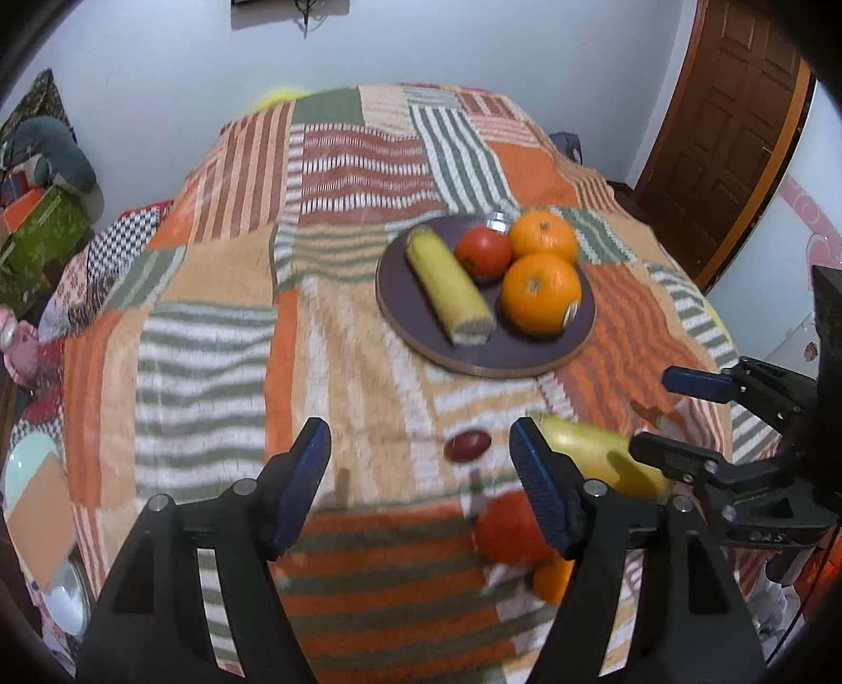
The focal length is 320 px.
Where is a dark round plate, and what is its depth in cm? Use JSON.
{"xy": [474, 363], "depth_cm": 21.9}
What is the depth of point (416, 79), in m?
0.97
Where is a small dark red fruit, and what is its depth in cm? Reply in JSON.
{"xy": [469, 446], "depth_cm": 18.0}
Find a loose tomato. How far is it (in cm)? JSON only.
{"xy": [511, 532], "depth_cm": 13.1}
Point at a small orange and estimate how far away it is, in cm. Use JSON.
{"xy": [553, 579], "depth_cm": 12.0}
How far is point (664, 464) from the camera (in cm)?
11.4
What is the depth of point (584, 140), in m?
1.42
